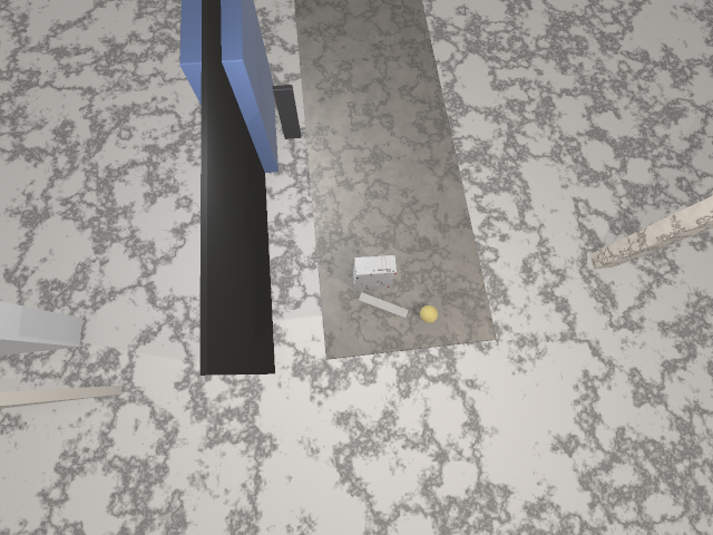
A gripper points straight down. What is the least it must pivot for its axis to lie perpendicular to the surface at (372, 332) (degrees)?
0°

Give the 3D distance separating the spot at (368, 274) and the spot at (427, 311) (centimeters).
25.0 cm

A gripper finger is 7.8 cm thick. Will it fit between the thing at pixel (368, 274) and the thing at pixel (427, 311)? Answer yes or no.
yes

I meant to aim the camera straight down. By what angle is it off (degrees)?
16°

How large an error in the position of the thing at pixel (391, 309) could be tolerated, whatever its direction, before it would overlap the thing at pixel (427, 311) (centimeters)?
4.0 cm

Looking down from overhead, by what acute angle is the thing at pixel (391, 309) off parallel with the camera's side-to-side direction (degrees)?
21°

